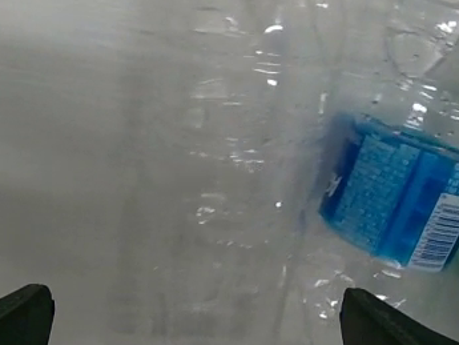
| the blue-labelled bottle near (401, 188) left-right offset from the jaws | Right by 7.5cm |
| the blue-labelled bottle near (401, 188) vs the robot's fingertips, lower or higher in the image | Higher |
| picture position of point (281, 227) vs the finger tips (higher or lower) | Higher |
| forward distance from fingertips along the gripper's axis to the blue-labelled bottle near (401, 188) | 5.7cm |
